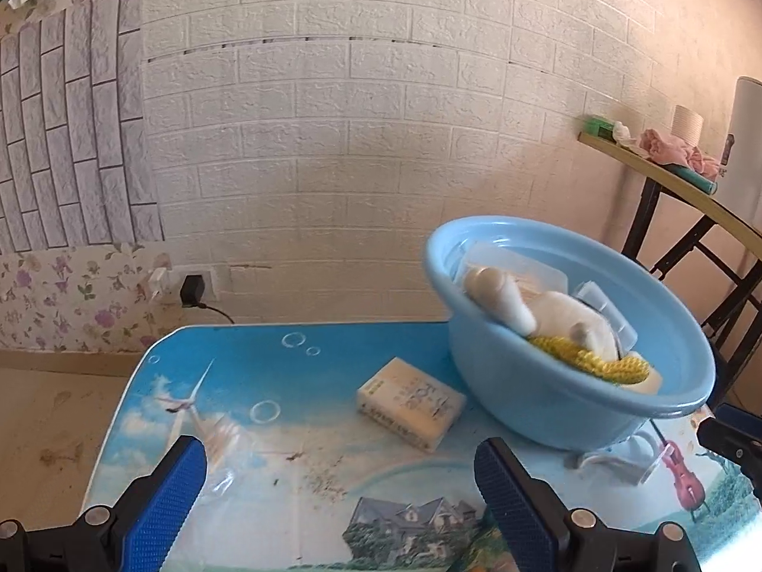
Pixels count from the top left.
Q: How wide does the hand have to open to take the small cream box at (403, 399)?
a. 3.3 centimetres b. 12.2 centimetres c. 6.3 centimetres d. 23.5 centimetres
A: c. 6.3 centimetres
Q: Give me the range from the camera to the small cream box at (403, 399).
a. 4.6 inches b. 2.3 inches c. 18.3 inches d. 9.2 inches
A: d. 9.2 inches
